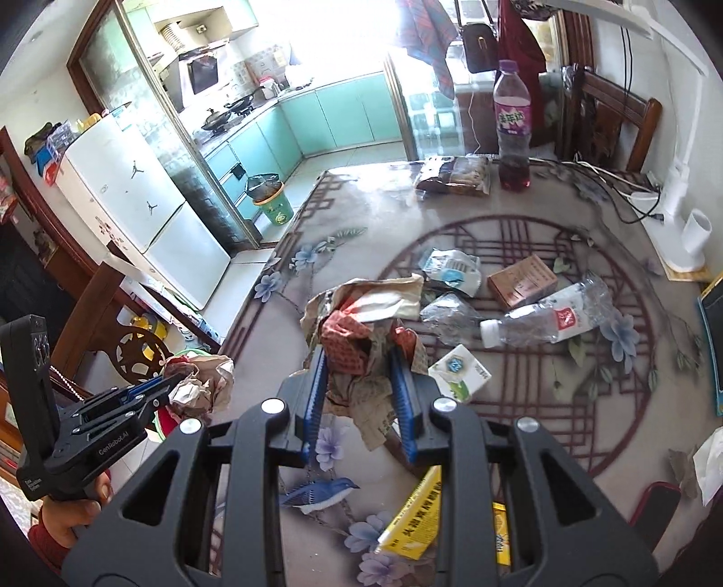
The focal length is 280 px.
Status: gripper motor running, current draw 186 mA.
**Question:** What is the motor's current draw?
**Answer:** 186 mA

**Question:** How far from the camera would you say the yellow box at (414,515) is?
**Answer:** Looks like 17.1 centimeters.

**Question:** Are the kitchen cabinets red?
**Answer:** No, they're turquoise

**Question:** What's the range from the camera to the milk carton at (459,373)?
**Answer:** Close to 25.9 centimeters.

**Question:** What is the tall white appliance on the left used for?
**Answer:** Keeping food cold

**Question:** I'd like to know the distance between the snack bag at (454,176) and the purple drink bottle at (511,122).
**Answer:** Roughly 15.6 centimeters.

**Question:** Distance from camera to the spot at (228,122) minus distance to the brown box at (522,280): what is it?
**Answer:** It's 166.5 centimeters farther away.

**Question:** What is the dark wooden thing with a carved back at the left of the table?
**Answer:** It is a wooden chair.

